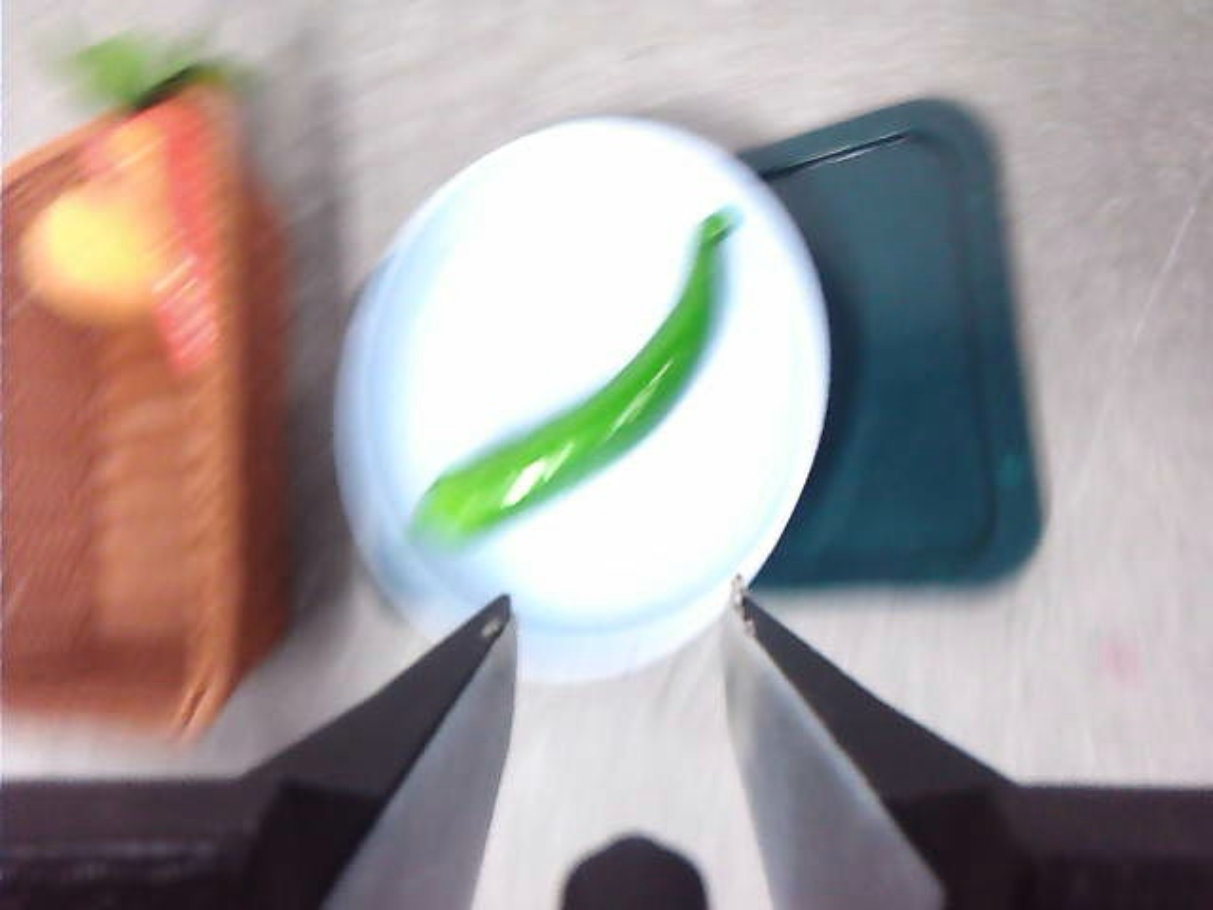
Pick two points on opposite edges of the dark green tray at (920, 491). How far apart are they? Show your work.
True size ~ 15.3 cm
Opposite edges: (882, 110), (899, 581)
Size in pixels = sqrt((899 - 882)**2 + (581 - 110)**2) = 471 px
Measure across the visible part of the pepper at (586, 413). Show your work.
True size ~ 13.8 cm
Opposite edges: (451, 545), (717, 286)
Size in pixels = sqrt((717 - 451)**2 + (545 - 286)**2) = 371 px
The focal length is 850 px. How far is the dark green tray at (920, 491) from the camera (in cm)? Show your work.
Depth = focal length * true size / size in pixels = 850 * 15.3 / 471 = 27.6 cm
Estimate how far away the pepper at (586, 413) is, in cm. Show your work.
Depth = focal length * true size / size in pixels = 850 * 13.8 / 371 = 31.6 cm
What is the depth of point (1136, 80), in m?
0.248
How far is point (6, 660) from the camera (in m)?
0.422
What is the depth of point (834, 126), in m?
0.286
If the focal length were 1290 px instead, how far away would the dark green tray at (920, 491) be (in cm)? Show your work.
Depth = focal length * true size / size in pixels = 1290 * 15.3 / 471 = 41.9 cm
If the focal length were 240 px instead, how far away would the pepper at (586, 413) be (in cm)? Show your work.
Depth = focal length * true size / size in pixels = 240 * 13.8 / 371 = 8.9 cm
